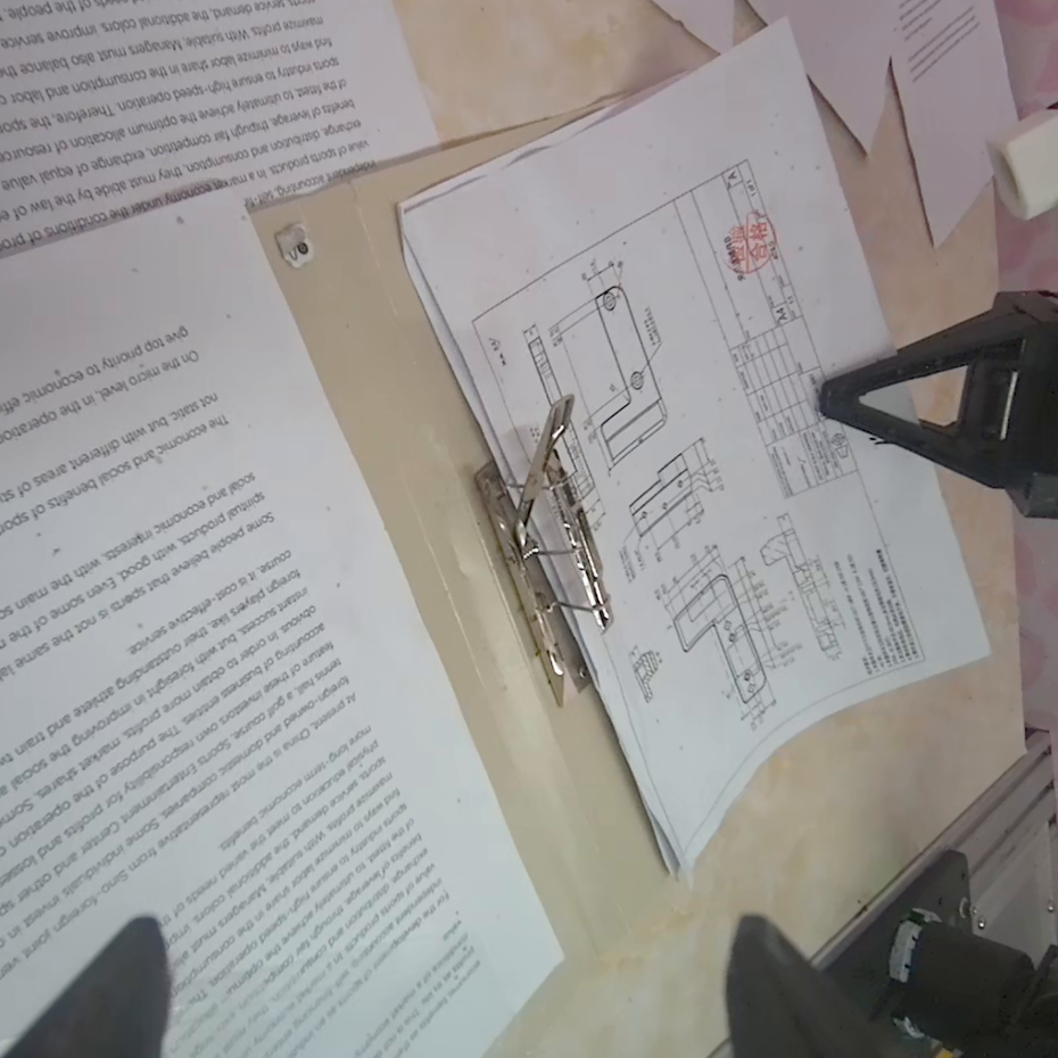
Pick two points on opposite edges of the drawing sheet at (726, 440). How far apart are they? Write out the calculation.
Actual size: about 33.8 cm
Edges: (589, 125), (843, 708)
Apparent size = sqrt((843 - 589)^2 + (708 - 125)^2) = 636 px
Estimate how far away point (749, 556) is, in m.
0.397
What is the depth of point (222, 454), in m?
0.232
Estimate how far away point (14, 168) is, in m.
0.202
